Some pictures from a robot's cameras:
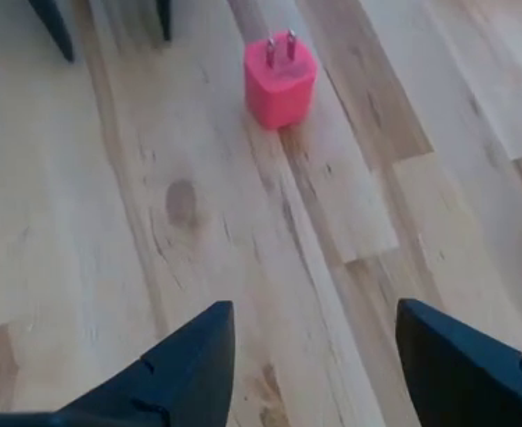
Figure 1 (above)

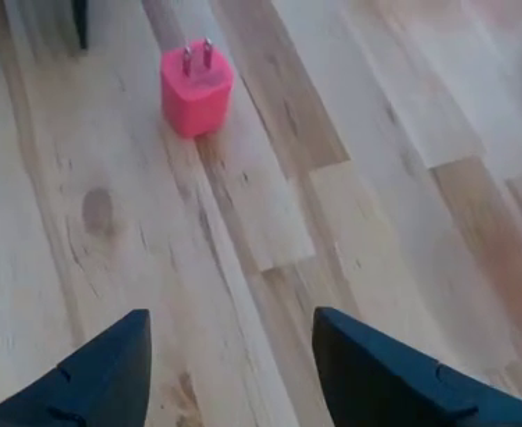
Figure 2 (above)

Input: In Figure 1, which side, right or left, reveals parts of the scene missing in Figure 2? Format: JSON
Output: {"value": "left"}
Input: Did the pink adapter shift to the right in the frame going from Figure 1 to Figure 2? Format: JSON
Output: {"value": "no"}
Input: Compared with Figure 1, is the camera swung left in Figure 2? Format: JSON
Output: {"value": "no"}
